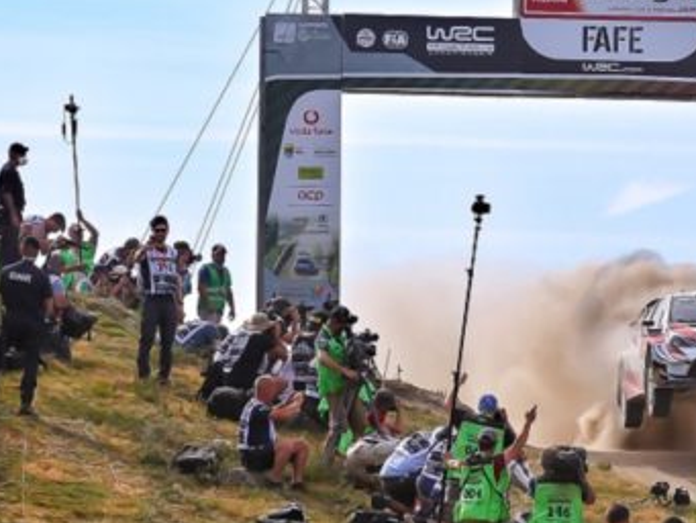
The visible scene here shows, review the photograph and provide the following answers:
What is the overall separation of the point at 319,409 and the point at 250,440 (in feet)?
8.99

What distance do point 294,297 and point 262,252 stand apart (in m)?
0.84

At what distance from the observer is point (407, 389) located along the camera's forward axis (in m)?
36.4

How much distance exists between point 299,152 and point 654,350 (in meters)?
8.17

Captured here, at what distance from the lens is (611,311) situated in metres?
42.3

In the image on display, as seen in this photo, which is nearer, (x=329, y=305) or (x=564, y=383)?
(x=329, y=305)

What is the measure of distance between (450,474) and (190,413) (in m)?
5.94

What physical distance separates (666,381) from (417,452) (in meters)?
7.56

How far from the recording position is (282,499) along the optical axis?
23.8 meters

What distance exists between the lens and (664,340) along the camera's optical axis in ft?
99.1

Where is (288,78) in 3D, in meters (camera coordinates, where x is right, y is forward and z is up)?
(-0.85, 36.67, 2.62)

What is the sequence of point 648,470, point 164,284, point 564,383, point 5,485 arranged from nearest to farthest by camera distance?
1. point 5,485
2. point 164,284
3. point 648,470
4. point 564,383

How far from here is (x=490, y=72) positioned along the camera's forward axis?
120 ft

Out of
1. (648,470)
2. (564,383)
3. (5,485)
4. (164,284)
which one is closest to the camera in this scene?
(5,485)

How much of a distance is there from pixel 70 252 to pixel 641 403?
7.44 m

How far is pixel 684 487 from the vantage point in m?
30.1

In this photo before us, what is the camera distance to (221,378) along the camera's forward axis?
91.1 ft

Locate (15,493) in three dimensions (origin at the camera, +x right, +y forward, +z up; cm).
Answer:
(-291, 2231, -203)

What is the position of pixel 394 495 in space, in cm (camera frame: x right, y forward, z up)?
(43, 2333, -213)

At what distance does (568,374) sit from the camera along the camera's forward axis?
41060mm

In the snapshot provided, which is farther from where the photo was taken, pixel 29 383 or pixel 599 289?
pixel 599 289

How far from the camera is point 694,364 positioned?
2983 centimetres

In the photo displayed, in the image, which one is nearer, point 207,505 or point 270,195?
point 207,505
